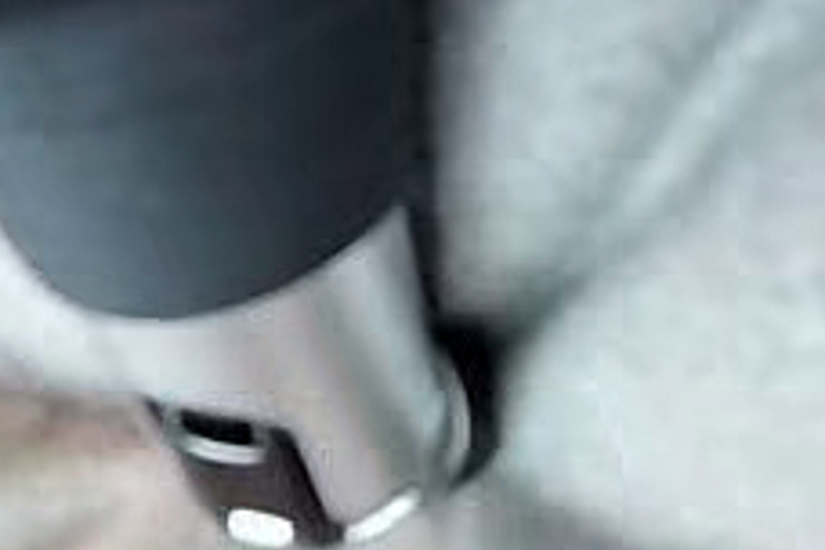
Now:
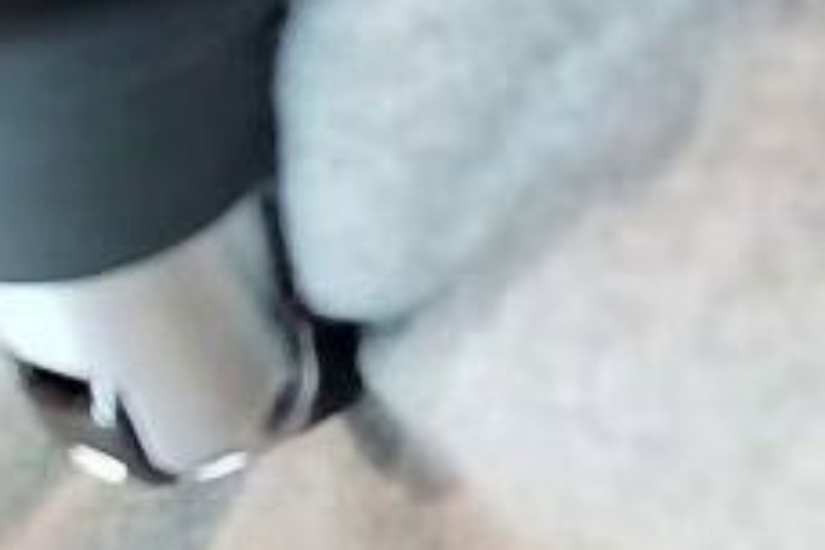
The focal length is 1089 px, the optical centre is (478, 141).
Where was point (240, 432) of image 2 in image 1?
moved
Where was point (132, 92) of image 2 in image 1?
moved
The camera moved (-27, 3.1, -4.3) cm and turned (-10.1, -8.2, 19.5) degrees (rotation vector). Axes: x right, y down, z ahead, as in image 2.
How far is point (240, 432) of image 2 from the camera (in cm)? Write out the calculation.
In image 1: it moved, so can't triangulate
Depth by eye ≈ 8.4 cm
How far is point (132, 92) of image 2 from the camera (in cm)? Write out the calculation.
In image 1: it moved, so can't triangulate
Depth by eye ≈ 6.7 cm
